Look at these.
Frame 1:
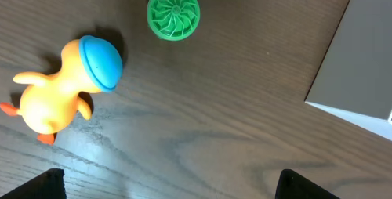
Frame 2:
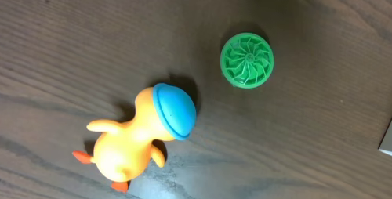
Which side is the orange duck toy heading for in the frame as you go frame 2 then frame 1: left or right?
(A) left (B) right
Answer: A
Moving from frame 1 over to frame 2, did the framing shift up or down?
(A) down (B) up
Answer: B
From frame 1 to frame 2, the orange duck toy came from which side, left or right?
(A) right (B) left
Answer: B
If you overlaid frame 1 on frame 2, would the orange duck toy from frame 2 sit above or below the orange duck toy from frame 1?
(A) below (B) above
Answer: A
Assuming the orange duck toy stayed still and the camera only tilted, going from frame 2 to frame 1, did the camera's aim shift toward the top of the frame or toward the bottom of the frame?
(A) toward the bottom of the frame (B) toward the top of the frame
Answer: A
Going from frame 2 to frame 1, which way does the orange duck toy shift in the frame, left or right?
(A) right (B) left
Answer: B
